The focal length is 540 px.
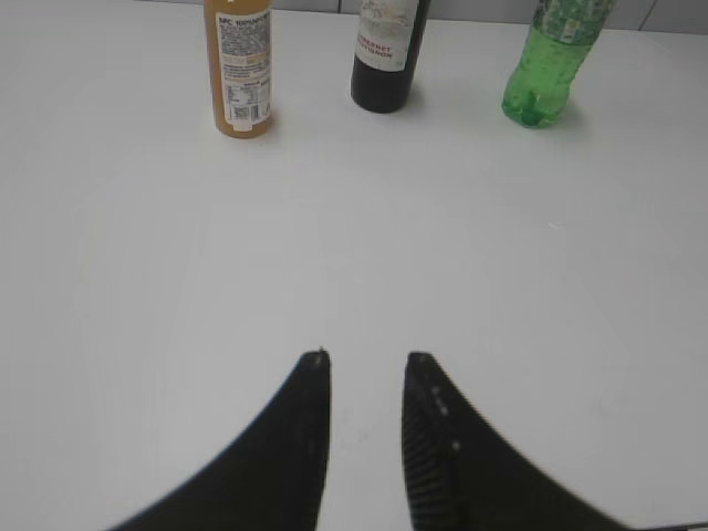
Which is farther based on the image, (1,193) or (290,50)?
(290,50)

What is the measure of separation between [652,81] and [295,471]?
69.0cm

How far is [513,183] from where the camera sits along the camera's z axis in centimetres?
48.4

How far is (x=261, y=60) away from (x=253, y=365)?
9.34 inches

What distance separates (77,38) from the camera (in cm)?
54.2

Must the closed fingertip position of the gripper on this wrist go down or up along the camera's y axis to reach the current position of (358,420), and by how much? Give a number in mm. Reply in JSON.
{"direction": "down", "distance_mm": 73}

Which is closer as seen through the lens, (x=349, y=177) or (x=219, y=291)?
(x=219, y=291)

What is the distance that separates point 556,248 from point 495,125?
0.16 m

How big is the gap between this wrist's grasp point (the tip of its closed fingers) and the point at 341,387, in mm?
226

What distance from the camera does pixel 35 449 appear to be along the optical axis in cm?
29.7

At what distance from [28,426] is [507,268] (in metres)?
0.33

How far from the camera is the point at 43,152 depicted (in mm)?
438

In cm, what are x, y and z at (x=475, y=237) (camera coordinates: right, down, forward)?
(9.7, -0.8, 43.6)

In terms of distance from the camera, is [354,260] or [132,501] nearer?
[132,501]

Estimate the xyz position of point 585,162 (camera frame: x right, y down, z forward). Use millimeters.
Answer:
(218, -80, 516)

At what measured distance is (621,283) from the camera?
423mm

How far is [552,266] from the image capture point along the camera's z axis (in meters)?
0.43

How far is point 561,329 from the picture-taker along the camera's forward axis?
38.8 cm

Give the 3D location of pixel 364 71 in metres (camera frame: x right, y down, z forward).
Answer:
(0.010, -0.161, 0.499)

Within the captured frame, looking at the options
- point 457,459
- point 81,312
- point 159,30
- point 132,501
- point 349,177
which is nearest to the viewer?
point 457,459

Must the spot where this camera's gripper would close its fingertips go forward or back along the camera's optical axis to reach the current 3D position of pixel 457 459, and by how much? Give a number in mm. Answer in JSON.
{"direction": "back", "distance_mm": 43}

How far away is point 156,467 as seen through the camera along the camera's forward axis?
0.979ft

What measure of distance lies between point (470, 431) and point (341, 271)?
31.3cm

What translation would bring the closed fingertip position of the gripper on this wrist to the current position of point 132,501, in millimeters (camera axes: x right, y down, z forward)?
(-118, 101, 166)

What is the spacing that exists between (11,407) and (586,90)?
59.3 centimetres

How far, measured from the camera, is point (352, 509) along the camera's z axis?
29.7 cm

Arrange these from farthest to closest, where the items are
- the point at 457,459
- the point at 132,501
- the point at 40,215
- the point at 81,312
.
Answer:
the point at 40,215 → the point at 81,312 → the point at 132,501 → the point at 457,459
